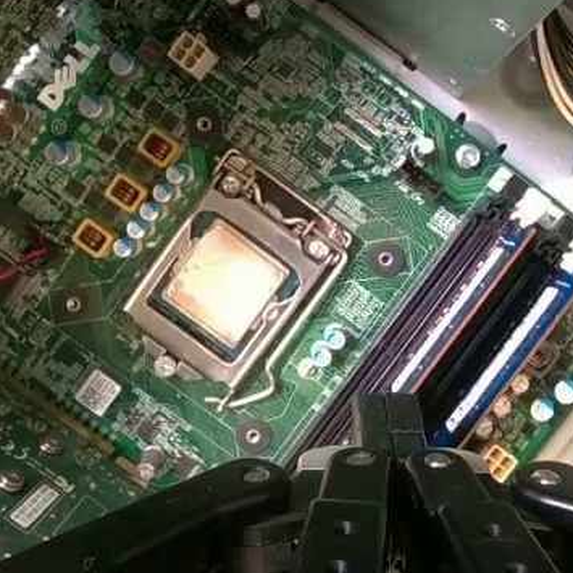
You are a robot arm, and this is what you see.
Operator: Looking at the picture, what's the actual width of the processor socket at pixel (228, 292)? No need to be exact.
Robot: approx. 5 centimeters
